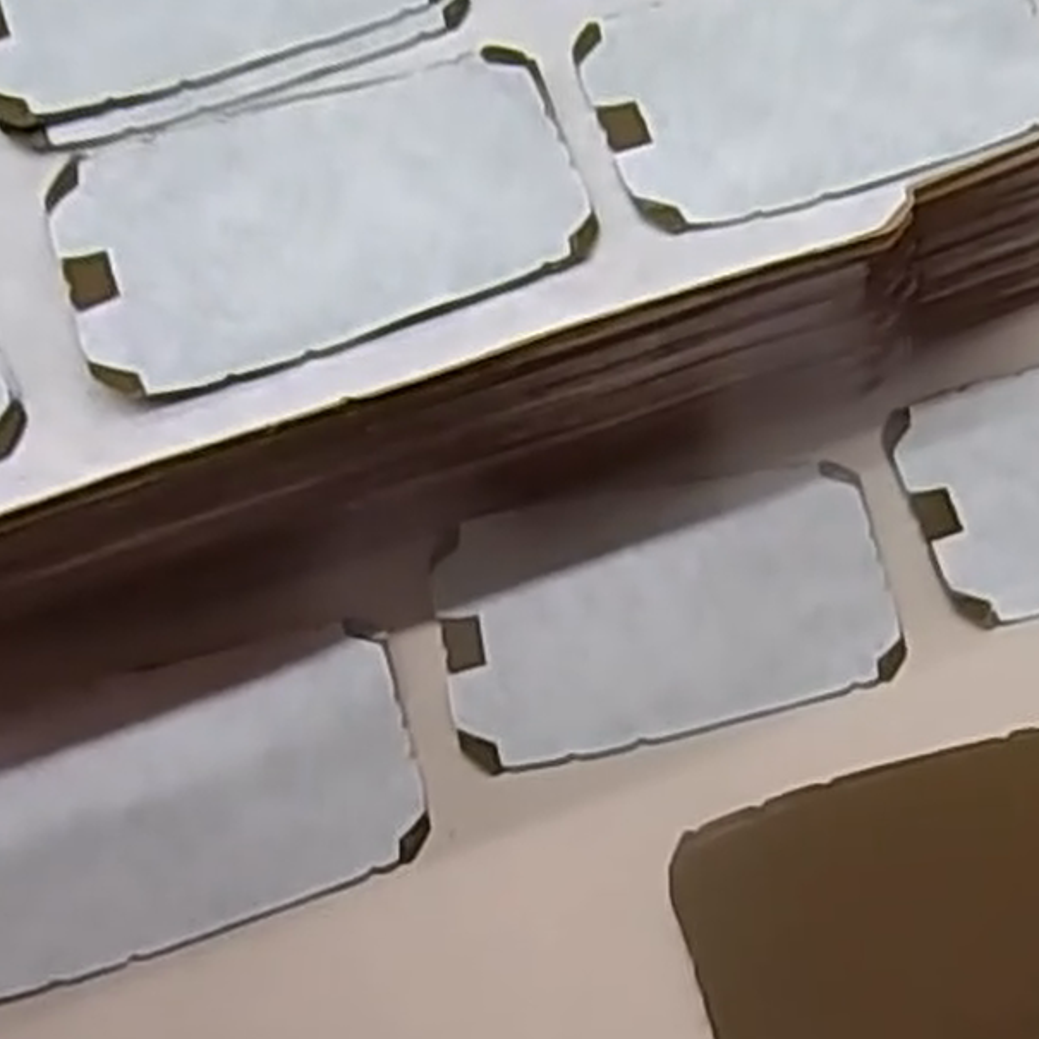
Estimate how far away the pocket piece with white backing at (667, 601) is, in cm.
35.6
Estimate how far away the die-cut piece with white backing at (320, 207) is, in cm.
31.7
